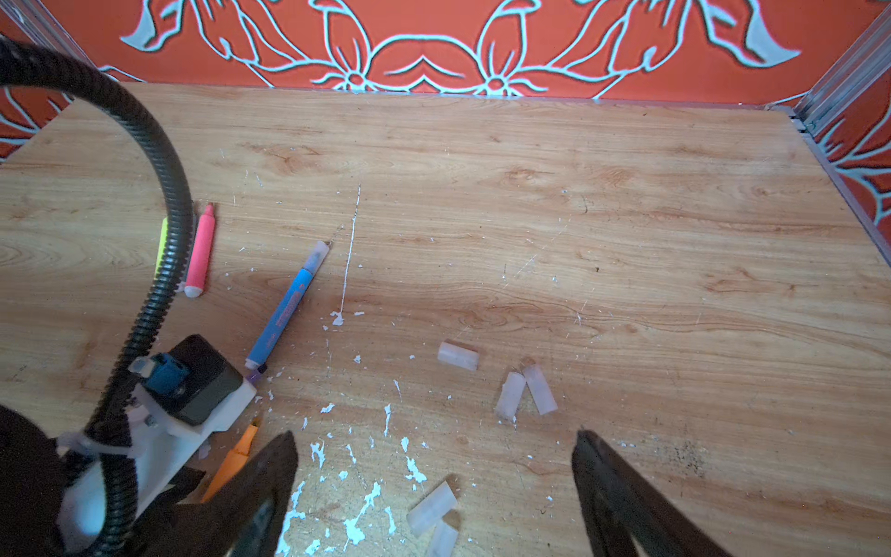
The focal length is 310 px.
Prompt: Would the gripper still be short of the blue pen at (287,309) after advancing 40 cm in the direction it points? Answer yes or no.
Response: No

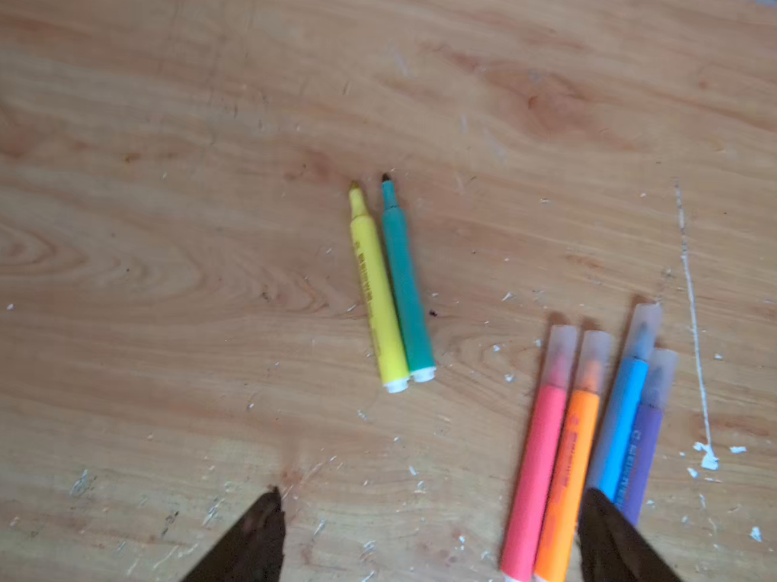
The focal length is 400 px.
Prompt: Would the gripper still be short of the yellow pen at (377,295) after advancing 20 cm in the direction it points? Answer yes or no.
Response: No

